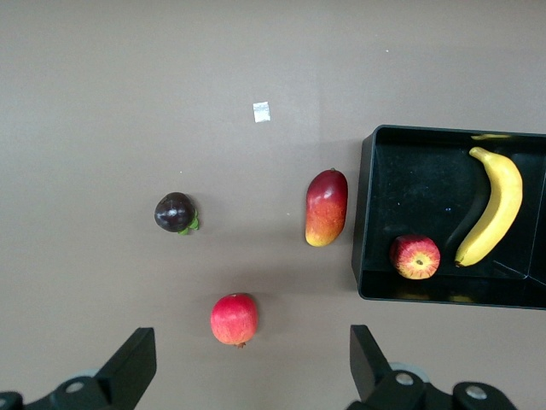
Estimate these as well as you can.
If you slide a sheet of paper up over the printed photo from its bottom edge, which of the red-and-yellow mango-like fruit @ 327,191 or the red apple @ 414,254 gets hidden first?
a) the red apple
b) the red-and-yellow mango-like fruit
a)
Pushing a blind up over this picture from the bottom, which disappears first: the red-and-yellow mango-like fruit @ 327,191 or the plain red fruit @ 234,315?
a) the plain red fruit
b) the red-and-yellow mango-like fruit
a)
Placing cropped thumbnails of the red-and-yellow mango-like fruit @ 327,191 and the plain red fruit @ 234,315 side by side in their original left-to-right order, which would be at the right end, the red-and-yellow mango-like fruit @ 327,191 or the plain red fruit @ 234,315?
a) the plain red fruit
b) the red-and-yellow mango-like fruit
b)
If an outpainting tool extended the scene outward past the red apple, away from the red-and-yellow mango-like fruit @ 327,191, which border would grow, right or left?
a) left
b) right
b)
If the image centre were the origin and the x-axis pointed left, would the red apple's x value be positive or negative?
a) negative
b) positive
a)
